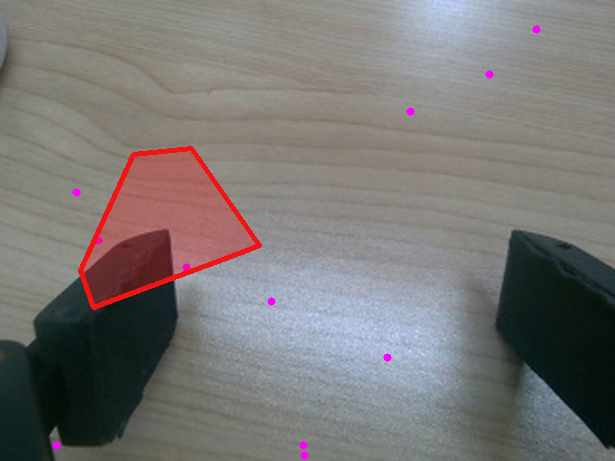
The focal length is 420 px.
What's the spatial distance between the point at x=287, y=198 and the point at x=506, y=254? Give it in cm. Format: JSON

{"estimate_cm": 6.3}

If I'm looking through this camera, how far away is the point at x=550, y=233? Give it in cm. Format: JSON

{"estimate_cm": 11.9}

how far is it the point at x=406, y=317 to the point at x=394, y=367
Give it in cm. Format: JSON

{"estimate_cm": 1.3}

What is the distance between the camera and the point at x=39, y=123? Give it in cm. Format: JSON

{"estimate_cm": 13.5}

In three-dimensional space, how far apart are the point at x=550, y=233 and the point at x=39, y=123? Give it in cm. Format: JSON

{"estimate_cm": 16.1}

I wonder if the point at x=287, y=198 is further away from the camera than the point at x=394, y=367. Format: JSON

{"estimate": true}

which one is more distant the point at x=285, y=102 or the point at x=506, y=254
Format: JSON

{"estimate": "point at x=285, y=102"}

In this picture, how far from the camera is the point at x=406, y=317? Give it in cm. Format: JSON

{"estimate_cm": 10.6}

